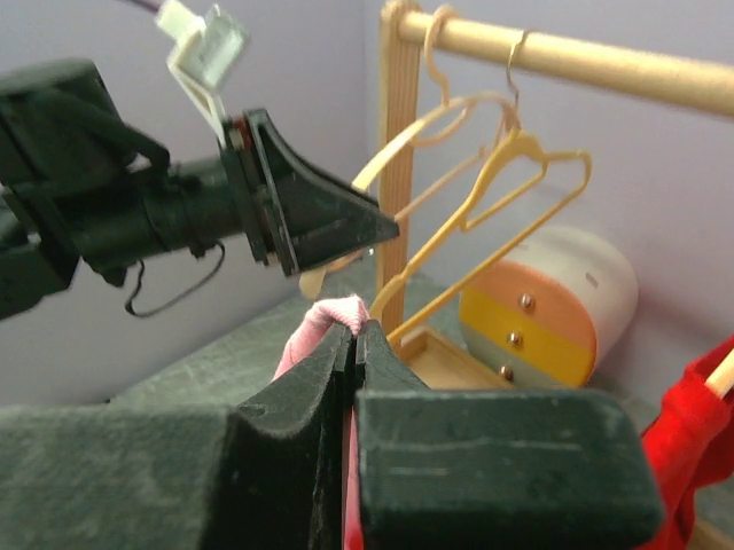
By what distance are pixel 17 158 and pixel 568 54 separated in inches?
14.56

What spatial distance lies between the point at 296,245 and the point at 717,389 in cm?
26.3

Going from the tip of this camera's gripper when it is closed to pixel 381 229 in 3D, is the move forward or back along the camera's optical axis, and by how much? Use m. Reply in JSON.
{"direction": "forward", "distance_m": 0.153}

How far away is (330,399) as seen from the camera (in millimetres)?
84

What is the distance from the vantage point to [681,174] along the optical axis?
59.9 centimetres

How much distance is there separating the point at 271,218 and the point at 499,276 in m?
0.48

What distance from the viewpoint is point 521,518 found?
2.9 cm

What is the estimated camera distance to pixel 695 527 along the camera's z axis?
1.845 feet

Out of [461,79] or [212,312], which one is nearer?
[461,79]

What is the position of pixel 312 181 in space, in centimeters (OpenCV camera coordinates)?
(-3.8, -5.4, 27.2)

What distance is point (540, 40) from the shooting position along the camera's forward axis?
350mm

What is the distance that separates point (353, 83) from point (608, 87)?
0.66 meters

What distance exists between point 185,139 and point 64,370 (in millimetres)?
425

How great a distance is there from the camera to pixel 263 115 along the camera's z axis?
0.25 meters

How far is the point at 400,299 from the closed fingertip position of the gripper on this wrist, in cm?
53.6

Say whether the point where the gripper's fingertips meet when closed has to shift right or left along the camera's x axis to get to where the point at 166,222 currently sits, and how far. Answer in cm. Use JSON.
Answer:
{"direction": "left", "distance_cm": 13.0}

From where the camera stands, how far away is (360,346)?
0.12m

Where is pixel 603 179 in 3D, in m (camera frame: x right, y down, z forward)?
(0.345, -0.140, 0.677)

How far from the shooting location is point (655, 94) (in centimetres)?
30.0

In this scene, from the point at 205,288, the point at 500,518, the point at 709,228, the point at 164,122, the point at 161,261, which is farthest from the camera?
the point at 205,288

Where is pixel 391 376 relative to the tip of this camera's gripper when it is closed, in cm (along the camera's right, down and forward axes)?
(0.6, 0.5, -5.6)

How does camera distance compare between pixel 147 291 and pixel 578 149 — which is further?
pixel 147 291

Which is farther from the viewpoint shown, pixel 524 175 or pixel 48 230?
pixel 524 175

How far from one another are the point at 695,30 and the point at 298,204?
54.4 centimetres

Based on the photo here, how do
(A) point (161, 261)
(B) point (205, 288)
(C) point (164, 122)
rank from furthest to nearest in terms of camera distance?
(B) point (205, 288), (A) point (161, 261), (C) point (164, 122)

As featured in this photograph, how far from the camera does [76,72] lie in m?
0.24

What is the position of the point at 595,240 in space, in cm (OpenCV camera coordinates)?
(35.0, -5.1, 71.3)
